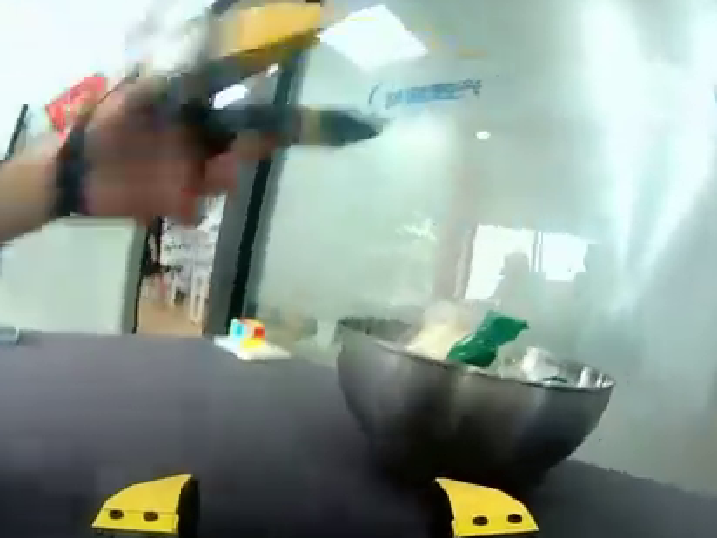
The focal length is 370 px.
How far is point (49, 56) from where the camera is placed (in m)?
1.072

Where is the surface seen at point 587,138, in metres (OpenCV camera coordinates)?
(0.338, -0.197, 0.439)

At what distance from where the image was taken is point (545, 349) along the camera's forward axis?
1.488ft

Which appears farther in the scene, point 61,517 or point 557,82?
point 557,82

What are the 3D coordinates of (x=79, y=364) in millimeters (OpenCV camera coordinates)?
(-361, 118, 365)

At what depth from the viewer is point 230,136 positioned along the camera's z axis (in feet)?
0.741

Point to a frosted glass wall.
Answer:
(641, 176)

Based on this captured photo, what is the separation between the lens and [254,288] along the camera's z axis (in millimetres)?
877

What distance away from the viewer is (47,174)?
0.568 ft

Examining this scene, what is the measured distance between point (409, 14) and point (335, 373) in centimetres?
77.0

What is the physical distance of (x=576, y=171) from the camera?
44.9 centimetres

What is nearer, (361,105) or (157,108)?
(157,108)

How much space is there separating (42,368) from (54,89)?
5.383ft

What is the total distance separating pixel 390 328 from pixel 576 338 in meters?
0.261

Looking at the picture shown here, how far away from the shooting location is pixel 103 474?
18.2cm

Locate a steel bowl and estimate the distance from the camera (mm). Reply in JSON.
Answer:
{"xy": [475, 403], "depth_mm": 212}

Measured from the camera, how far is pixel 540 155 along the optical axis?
485 millimetres

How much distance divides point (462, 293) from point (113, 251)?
1.570 metres

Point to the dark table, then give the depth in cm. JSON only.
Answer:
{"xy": [49, 422], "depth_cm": 21.5}
